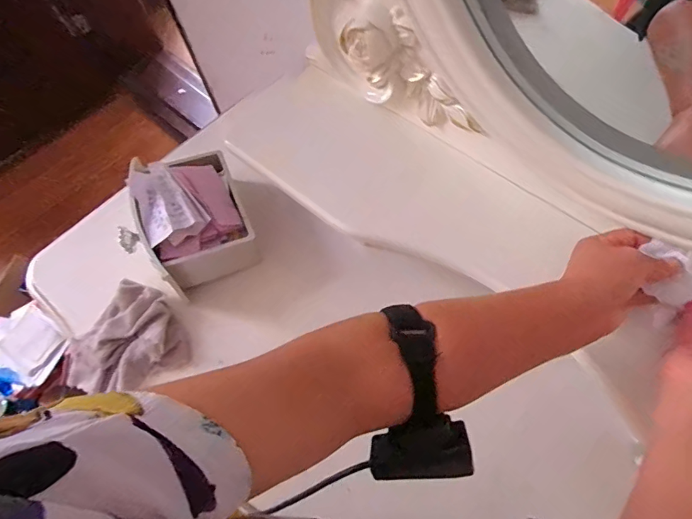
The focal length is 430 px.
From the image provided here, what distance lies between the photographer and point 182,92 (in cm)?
181.6

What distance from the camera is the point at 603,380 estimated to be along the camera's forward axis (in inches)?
14.44

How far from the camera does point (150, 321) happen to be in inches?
19.71

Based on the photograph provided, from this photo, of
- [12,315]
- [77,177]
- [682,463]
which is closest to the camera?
[682,463]

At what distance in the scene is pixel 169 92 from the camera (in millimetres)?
1781

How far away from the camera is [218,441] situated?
0.190m

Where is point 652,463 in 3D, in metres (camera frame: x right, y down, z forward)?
(0.191, 0.127, 0.247)

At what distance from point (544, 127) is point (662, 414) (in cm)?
24.4

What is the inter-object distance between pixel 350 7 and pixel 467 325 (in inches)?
12.97

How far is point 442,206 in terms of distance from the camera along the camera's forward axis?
60.0 cm

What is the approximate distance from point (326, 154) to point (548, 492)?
439mm

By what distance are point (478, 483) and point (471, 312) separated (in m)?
0.223

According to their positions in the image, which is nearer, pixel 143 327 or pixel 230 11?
pixel 143 327

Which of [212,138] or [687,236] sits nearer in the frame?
[687,236]

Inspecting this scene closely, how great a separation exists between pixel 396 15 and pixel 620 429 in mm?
412

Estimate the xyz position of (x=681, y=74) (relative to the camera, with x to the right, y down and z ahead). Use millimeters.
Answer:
(308, -171, 363)

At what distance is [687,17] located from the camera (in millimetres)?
369

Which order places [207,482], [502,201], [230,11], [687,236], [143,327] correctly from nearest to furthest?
[207,482], [687,236], [143,327], [502,201], [230,11]

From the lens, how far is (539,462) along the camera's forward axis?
37.7cm

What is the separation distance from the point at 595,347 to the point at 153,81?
5.982 feet

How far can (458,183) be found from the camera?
1.899 feet

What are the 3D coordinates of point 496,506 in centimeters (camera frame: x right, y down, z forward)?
(14.0, 22.9, 38.3)

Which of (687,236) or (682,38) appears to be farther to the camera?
(682,38)
